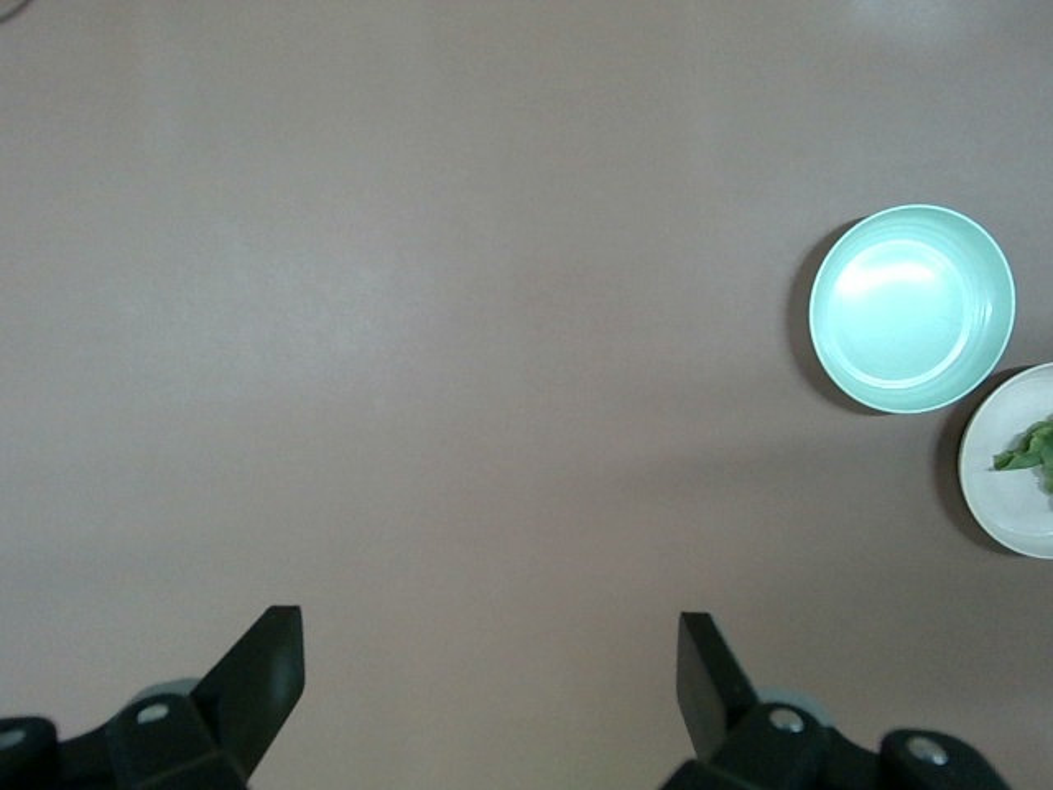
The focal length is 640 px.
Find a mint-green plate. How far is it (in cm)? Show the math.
Position in the image: (910, 306)
Edge pixels: (912, 206), (912, 412)
Apparent span = 412 - 206 = 206 px
Actual span ≈ 19.8 cm
Depth = focal length × actual span / apparent span = 640 × 19.8 / 206 = 61.5 cm
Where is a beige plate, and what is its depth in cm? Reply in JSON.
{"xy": [1007, 479], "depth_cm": 64.4}
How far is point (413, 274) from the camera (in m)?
0.628
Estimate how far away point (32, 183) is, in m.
0.619
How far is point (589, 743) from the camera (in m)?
0.676
